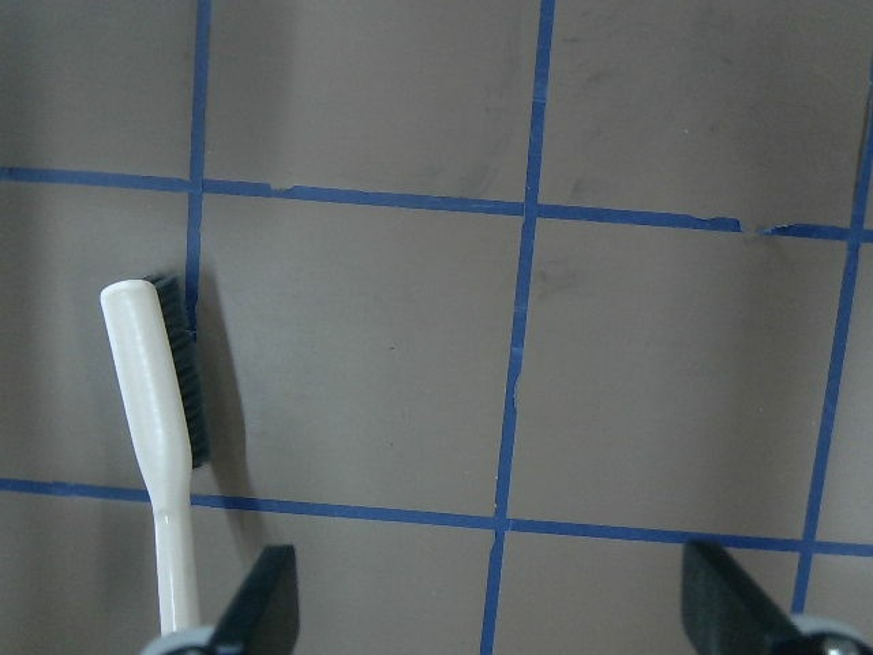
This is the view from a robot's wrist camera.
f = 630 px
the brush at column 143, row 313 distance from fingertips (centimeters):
33
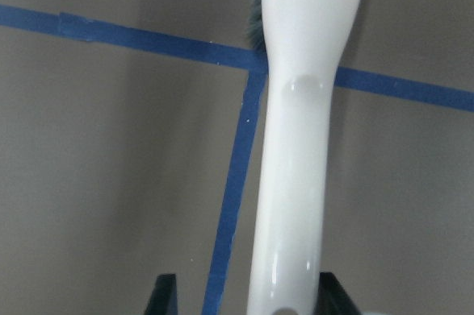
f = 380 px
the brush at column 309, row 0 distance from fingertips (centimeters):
12
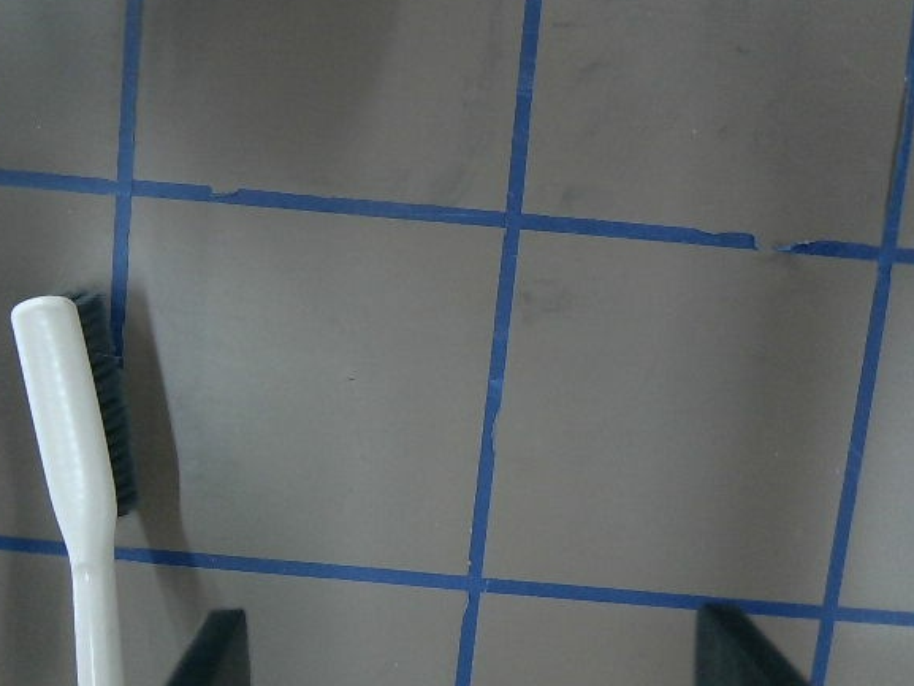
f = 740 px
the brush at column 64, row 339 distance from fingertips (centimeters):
34
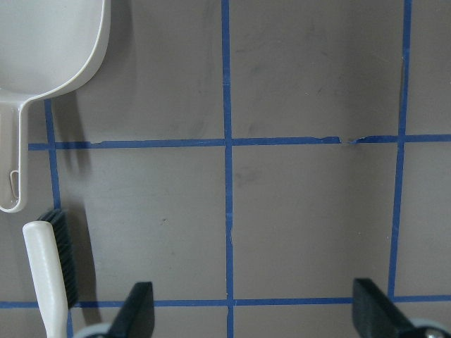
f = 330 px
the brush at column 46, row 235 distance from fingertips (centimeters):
36
